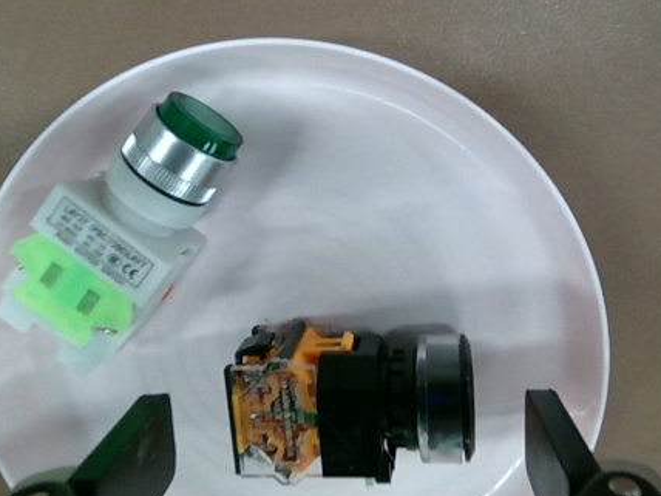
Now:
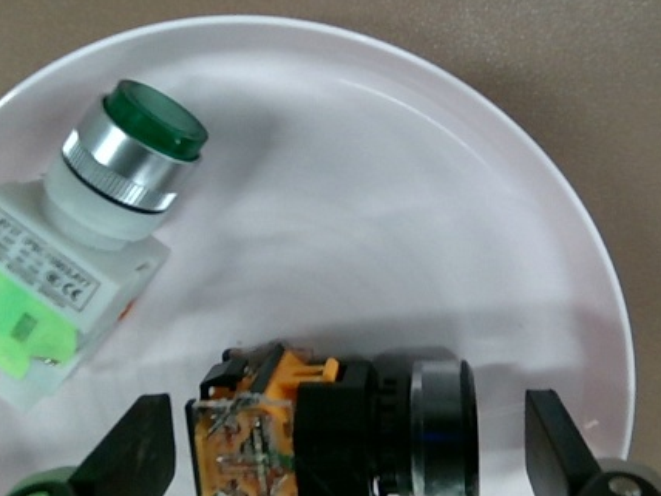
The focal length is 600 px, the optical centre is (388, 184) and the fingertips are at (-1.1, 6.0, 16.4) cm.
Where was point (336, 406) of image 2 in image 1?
[352, 371]
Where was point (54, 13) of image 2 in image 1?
[109, 33]
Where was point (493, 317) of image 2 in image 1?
[487, 297]
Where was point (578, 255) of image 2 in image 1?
[561, 245]
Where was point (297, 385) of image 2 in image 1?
[319, 353]
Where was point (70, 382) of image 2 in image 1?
[119, 353]
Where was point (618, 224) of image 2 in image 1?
[596, 217]
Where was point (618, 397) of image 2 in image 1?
[596, 369]
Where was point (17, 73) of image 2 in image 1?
[76, 85]
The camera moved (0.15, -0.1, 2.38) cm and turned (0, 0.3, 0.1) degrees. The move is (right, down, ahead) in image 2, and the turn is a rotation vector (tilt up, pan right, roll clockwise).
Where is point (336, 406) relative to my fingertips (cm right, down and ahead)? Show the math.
Match in image 1: (352, 371)
Lens distortion: small
Without the rotation = (352, 371) rotated by (0, -0.3, -0.1) degrees = (349, 371)
Disparity in y = 371 − 406 = -35 px
Pixels from centre = 371 − 184 = 187 px
Depth = (focal length × move down − pixels from centre × move ahead) / disparity = (600 × (-0.1) − 187 × 2.38) / (-35) = (-60 − 445.06) / (-35) = -505.06 / (-35) = 14.4 cm
Right of the camera = (x − centre x) × depth / focal length = (336 − 388) × 14.4 / 600 = -1.2 cm
Down from the camera = (y − centre y) × depth / focal length = (406 − 184) × 14.4 / 600 = 5.3 cm
Offset = (right, down, depth) − fingertips = (-1.2, 5.3, 14.4) − (-1.1, 6.0, 16.4) = (-0.1, -0.7, -2.0) cm
If I closed now, would that point be between the fingertips? yes
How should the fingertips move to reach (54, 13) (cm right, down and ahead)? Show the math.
Match in image 1: (109, 33)
Lens distortion: small
Without the rotation = (109, 33) rotated by (0, -0.3, -0.1) degrees = (105, 33)
Disparity in x = 105 − 54 = 51 px
Pixels from centre = 105 − 388 = -283 px
Depth = (focal length × move right − pixels from centre × move ahead) / disparity = (600 × 0.15 − (-283) × 2.38) / 51 = (90 − (-673.54)) / 51 = 763.54 / 51 = 15.0 cm
Right of the camera = (x − centre x) × depth / focal length = (54 − 388) × 15.0 / 600 = -8.3 cm
Down from the camera = (y − centre y) × depth / focal length = (13 − 184) × 15.0 / 600 = -4.3 cm
Offset = (right, down, depth) − fingertips = (-8.3, -4.3, 15.0) − (-1.1, 6.0, 16.4) = (-7.2, -10.3, -1.4) cm
If I closed now, would that point be between the fingertips? no
